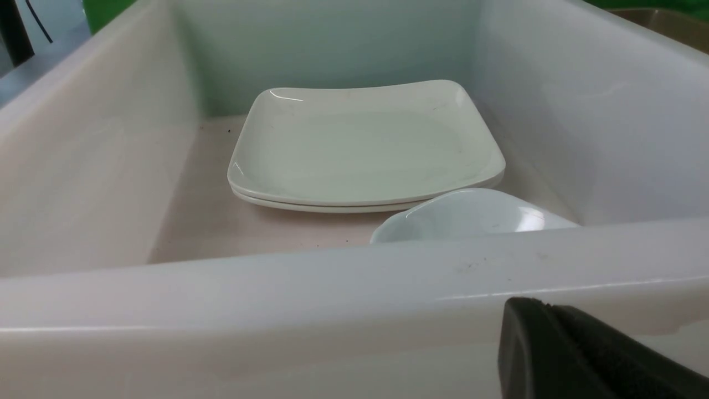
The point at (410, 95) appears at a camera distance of 57.3 cm.
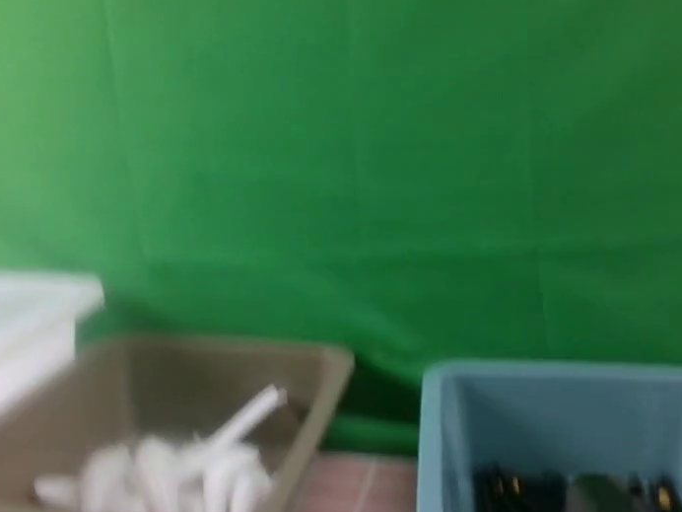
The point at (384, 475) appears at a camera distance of 71.8 cm.
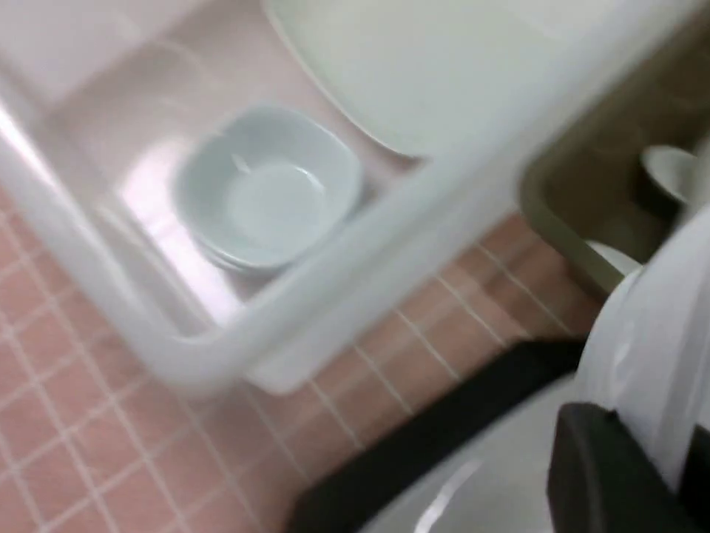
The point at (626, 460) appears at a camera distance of 9.1 cm.
